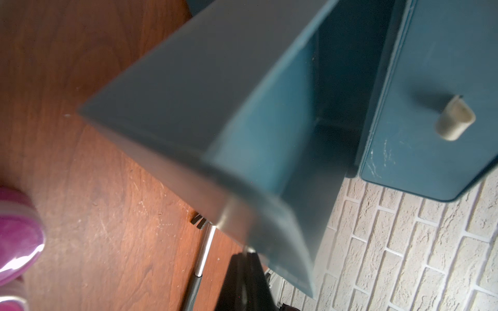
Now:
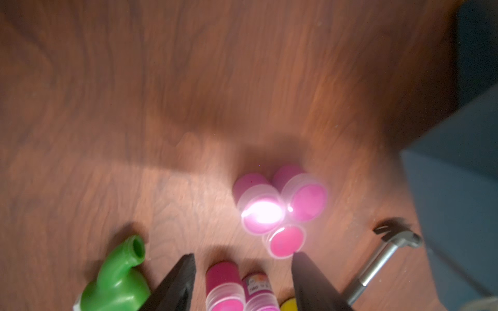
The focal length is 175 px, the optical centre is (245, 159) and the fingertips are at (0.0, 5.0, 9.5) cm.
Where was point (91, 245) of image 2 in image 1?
out of view
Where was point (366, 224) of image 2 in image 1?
[181, 218]
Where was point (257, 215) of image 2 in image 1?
out of view
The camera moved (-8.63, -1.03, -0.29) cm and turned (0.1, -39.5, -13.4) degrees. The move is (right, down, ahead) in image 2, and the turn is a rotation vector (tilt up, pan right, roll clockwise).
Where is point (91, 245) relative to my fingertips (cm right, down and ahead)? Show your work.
In image 1: out of view, so can't triangulate
Depth ≈ 13.4 cm
Right of the camera ≈ -11.9 cm
Down from the camera ≈ 6.2 cm
From the fingertips = (right, down, depth) - fingertips = (-11.9, 6.2, 13.4) - (0.0, 5.0, 9.5) = (-11.9, 1.2, 3.9) cm
Between the fingers? no
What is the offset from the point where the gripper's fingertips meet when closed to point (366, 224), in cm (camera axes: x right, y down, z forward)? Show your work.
In image 1: (181, 218)
Lens distortion: small
Without the rotation = (181, 218) rotated by (-0.1, 39.5, 13.4) degrees = (293, 215)
Disparity in x = 293 - 366 = -73 px
Pixels from centre = 293 - 245 = 48 px
Depth = (focal length · move right - pixels from centre · move ahead) / disparity = (175 · (-8.63) - 48 · (-0.29)) / (-73) = (-1510.25 - (-13.92)) / (-73) = -1496.33 / (-73) = 20.5 cm
Right of the camera ≈ 14.3 cm
Down from the camera ≈ 7.1 cm
From the fingertips = (right, down, depth) - fingertips = (14.3, 7.1, 20.5) - (0.0, 5.0, 9.5) = (14.3, 2.1, 11.0) cm
Between the fingers? no
